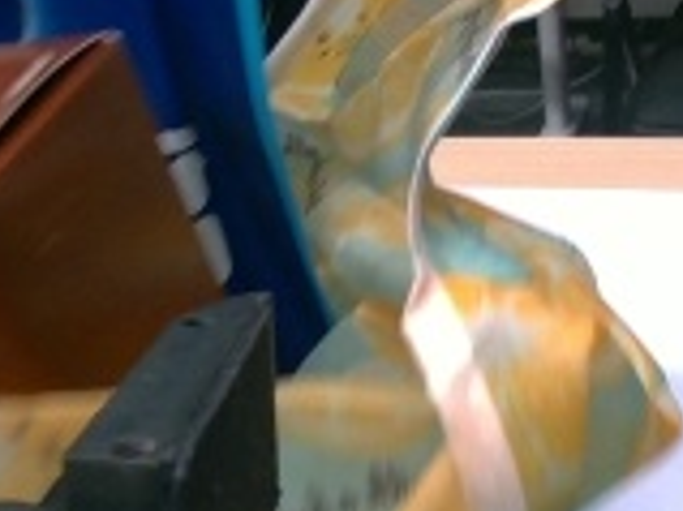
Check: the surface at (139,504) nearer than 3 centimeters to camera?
No.
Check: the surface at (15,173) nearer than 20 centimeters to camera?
Yes.
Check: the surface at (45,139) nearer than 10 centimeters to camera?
No.
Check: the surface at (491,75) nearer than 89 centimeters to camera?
No.
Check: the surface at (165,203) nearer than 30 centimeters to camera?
Yes.
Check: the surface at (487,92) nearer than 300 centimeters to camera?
Yes.
